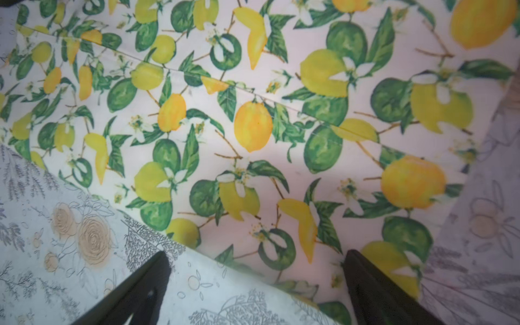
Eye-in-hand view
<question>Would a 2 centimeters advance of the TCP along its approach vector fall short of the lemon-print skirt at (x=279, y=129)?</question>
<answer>Yes.</answer>
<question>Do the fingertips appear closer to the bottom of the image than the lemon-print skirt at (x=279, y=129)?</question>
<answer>Yes.</answer>
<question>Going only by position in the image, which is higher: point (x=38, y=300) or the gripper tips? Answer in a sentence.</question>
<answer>In the image, the gripper tips appear higher than point (x=38, y=300).</answer>
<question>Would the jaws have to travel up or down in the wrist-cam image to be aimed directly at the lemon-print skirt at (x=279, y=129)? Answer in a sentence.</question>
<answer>To aim directly at the lemon-print skirt at (x=279, y=129), the end effector must shift, in its own camera frame, up.</answer>
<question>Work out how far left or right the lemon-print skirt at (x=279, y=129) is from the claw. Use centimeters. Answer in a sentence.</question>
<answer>The horizontal offset in the image from the tool tip to the lemon-print skirt at (x=279, y=129) is 1.5 centimeters right.</answer>
